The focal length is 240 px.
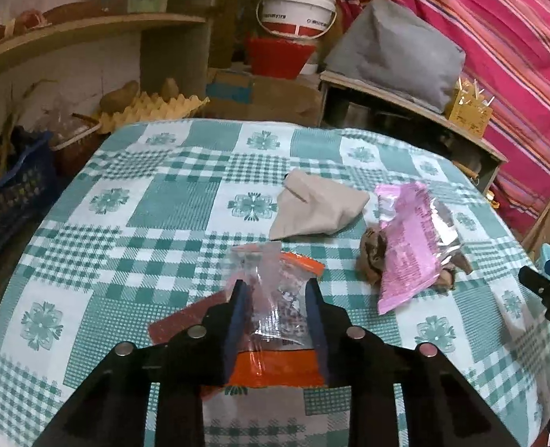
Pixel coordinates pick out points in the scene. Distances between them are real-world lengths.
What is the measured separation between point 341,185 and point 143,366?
236mm

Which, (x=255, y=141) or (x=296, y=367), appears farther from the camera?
(x=255, y=141)

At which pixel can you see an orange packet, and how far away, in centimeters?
[279, 370], 9.2 centimeters

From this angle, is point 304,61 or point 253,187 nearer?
point 253,187

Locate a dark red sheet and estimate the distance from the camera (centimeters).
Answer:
(188, 319), 13.7 centimeters

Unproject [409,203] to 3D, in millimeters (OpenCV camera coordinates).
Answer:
(97, -15, 158)

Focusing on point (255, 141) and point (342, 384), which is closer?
point (342, 384)

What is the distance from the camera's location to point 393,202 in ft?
0.64

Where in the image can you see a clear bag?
[271,291]

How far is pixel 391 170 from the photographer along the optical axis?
0.36m

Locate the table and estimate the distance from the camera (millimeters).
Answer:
[180, 208], 226 millimeters

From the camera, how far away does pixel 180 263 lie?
181 millimetres

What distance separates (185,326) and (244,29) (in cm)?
104.7

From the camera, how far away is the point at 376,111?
80.4cm

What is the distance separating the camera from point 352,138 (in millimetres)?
392

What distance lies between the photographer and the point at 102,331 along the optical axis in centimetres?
12.6

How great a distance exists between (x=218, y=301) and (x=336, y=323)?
91mm

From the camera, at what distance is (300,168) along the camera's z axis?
1.026 feet

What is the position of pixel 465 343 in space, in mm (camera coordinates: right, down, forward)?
(170, 107, 148)

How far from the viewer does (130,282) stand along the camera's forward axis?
0.524ft

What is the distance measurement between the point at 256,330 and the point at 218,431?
0.07m
